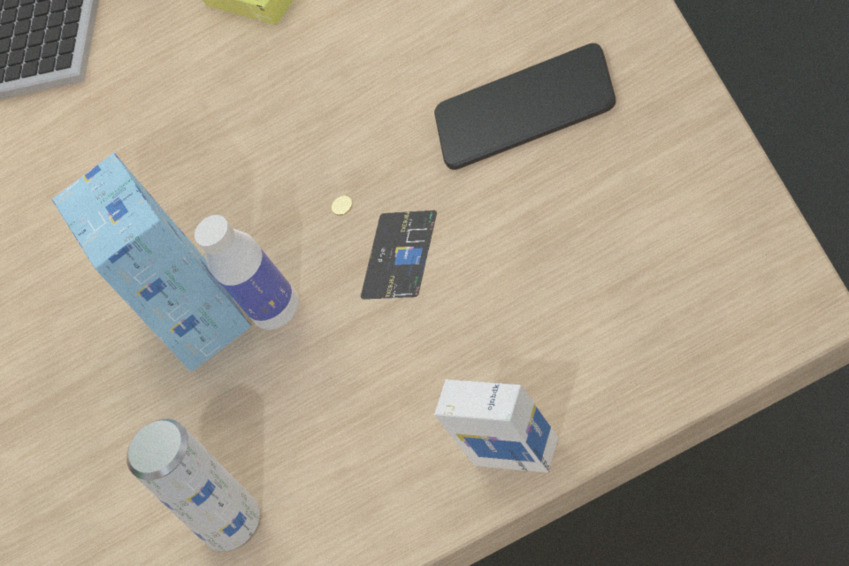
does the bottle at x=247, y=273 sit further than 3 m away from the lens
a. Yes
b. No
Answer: b.
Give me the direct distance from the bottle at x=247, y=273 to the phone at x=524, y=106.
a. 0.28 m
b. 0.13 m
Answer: a.
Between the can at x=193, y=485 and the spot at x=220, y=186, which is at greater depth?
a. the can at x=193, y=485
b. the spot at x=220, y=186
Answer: b.
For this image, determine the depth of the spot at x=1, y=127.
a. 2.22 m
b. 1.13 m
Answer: a.
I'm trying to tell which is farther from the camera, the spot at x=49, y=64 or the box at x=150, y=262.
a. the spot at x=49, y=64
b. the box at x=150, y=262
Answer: a.
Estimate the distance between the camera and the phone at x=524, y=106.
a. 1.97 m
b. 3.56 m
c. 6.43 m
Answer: a.
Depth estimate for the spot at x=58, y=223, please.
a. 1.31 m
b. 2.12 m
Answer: b.
